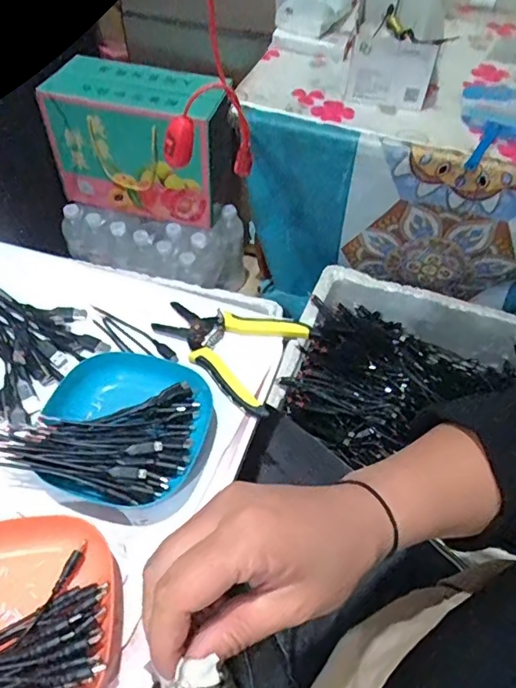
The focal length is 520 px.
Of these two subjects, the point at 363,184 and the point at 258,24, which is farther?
the point at 258,24

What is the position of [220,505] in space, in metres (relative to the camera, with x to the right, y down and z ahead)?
(-0.018, 0.078, 0.250)

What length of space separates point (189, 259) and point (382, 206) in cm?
39.3

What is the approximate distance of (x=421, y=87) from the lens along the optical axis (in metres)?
0.739

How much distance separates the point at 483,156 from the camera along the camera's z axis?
707 mm

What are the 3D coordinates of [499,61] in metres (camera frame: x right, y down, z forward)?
(0.393, -0.461, 0.846)

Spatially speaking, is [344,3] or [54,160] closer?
[344,3]

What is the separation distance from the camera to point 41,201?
3.550ft

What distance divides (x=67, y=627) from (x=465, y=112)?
814 mm

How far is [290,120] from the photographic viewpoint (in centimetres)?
74.7

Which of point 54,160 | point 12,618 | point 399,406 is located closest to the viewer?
point 12,618

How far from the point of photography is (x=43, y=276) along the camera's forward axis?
1.876 feet

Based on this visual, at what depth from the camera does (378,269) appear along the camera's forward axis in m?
0.917

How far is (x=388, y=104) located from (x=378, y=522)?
682 millimetres

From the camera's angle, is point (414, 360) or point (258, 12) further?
point (258, 12)

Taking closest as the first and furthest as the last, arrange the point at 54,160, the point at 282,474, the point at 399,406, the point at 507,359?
the point at 282,474
the point at 399,406
the point at 507,359
the point at 54,160

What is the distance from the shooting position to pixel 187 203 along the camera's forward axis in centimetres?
101.2

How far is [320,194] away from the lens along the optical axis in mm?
828

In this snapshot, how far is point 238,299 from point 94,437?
0.541m

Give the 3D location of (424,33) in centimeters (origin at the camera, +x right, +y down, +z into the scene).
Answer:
(26.8, -50.0, 83.5)

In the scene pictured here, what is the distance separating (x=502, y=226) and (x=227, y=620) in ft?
2.334

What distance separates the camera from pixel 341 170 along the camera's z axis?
30.56 inches

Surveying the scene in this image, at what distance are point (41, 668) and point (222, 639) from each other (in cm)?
18.2
